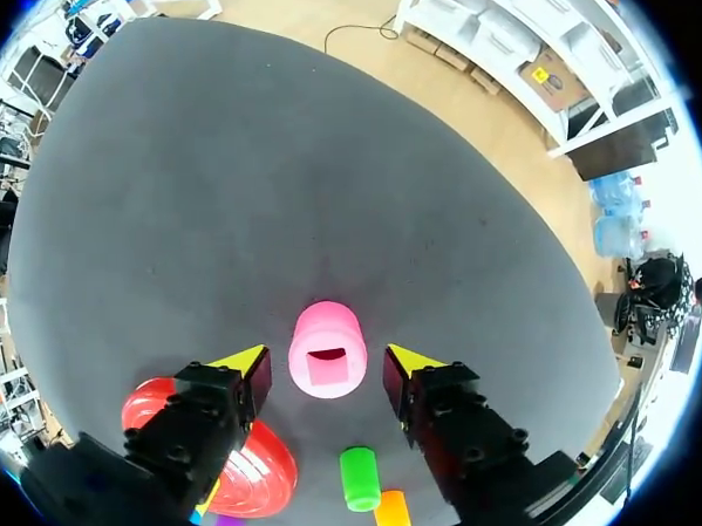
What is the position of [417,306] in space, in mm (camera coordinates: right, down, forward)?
(43, 28, 154)

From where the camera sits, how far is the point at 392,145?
149mm

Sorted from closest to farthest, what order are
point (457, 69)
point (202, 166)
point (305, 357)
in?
1. point (305, 357)
2. point (202, 166)
3. point (457, 69)

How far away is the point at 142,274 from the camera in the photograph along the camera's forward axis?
0.446 feet

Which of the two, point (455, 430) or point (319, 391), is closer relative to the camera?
point (455, 430)

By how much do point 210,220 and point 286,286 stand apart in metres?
0.067

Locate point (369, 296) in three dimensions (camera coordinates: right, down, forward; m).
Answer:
(0.012, 0.021, 0.151)

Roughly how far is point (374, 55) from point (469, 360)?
1274 millimetres

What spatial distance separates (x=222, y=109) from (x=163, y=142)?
0.054m

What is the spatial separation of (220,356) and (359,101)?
0.201 m

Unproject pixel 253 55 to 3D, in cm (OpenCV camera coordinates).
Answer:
(-7.5, -16.9, 13.6)

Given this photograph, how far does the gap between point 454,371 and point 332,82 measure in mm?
188

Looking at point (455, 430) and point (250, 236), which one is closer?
point (455, 430)

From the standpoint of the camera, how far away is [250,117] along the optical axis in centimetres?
14.0

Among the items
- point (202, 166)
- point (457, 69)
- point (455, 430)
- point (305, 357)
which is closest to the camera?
point (455, 430)

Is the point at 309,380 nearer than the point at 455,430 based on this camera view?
No

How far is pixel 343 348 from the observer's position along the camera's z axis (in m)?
0.101

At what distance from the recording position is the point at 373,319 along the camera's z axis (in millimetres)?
152

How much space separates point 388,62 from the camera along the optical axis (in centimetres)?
87.6

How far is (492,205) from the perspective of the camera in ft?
0.516

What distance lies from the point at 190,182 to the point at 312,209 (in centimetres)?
9.0

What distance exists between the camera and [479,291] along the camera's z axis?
0.519 feet

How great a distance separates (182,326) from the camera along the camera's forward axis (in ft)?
0.461
